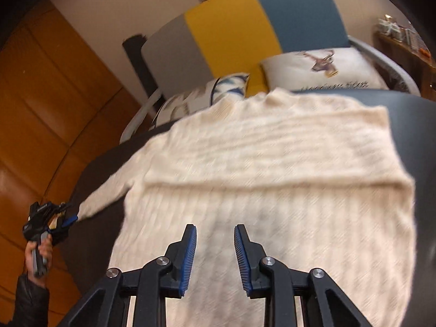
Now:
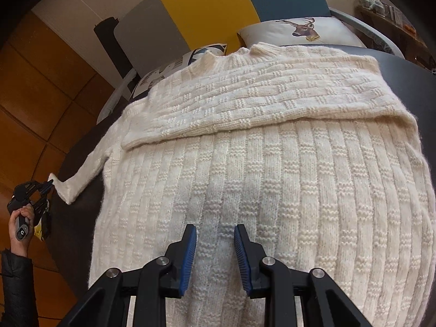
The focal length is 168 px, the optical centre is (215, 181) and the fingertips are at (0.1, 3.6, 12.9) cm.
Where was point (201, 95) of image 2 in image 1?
[217, 145]
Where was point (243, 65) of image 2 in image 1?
[258, 115]
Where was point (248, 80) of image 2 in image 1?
[259, 136]
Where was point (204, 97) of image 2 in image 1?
[219, 149]
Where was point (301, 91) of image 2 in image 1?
[303, 156]
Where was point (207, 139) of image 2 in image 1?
[216, 193]
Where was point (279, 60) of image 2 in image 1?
[290, 115]
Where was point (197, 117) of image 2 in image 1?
[210, 171]
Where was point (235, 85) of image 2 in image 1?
[246, 141]
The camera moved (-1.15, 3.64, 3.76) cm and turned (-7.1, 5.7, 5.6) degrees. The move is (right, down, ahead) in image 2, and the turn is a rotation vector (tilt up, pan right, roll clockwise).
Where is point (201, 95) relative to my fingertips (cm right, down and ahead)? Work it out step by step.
Match in image 1: (217, 145)
Lens distortion: too large to triangulate
Estimated depth: about 21.6 cm
Right of the camera: about -2.0 cm
Down from the camera: about -12.4 cm
From the fingertips = (right, down, depth) - fingertips = (-2.0, -12.4, 21.6) - (0.1, 3.6, 12.9) = (-2.1, -16.0, 8.7) cm
Between the fingers? no
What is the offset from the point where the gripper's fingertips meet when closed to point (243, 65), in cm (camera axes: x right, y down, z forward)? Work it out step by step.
Match in image 1: (258, 115)
Lens distortion: too large to triangulate
Estimated depth: about 22.0 cm
Right of the camera: about 4.5 cm
Down from the camera: about -18.7 cm
From the fingertips = (right, down, depth) - fingertips = (4.5, -18.7, 22.0) - (0.1, 3.6, 12.9) = (4.4, -22.3, 9.1) cm
Between the fingers? no
